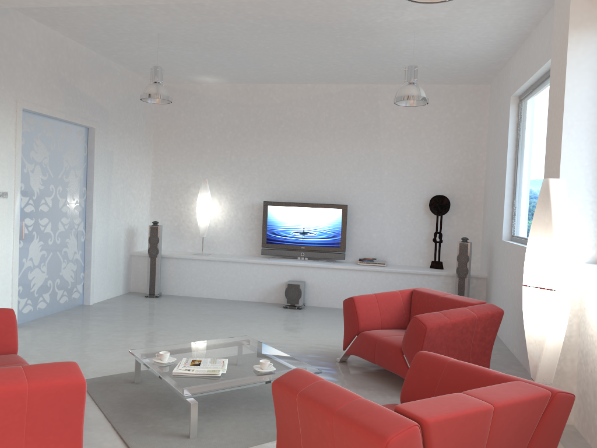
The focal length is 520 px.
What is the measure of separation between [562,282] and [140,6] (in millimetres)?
4686

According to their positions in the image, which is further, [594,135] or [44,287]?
[44,287]

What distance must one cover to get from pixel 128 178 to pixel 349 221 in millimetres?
3581

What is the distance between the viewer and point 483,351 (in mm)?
4454

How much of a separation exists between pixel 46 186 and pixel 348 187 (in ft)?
14.4

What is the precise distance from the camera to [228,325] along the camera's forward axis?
21.0 feet

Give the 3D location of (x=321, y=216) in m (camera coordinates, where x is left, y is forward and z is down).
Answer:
(-0.36, 8.19, -0.12)

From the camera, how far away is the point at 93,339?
5.53 m

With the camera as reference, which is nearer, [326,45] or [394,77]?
[326,45]

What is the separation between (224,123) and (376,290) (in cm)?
372

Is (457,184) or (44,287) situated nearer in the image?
(44,287)

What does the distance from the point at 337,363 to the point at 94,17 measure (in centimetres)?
455

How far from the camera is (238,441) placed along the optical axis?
330 cm

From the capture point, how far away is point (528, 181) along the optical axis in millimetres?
5911

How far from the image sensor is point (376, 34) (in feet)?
19.2

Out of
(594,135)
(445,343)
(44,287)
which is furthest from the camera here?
(44,287)

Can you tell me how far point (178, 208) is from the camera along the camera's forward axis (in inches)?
349

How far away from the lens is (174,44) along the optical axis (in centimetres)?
659

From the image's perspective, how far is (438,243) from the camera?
8125mm

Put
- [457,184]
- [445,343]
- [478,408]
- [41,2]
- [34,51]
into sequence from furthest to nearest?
[457,184] > [34,51] > [41,2] > [445,343] > [478,408]

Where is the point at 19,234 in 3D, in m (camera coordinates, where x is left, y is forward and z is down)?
(3.21, 5.96, 0.12)

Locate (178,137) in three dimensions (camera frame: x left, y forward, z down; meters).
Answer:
(2.05, 8.83, -1.47)

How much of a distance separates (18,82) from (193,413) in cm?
437
